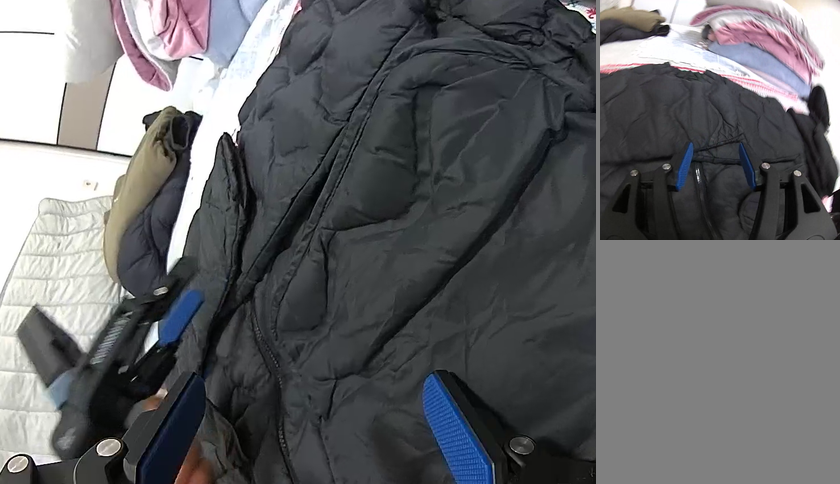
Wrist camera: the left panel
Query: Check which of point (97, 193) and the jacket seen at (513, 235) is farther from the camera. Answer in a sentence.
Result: Between point (97, 193) and the jacket seen at (513, 235), the one lying at greater depth is point (97, 193).
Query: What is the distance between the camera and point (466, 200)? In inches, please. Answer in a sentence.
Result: Point (466, 200) sits 4.6 in from the camera.
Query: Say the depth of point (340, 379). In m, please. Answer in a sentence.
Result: Measured from the camera, point (340, 379) is 0.182 m away.
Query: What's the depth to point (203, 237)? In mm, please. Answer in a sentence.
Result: The camera sees point (203, 237) at a depth of 380 mm.
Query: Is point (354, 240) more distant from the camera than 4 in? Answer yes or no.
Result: Yes
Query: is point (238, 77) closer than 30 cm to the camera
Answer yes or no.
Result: No
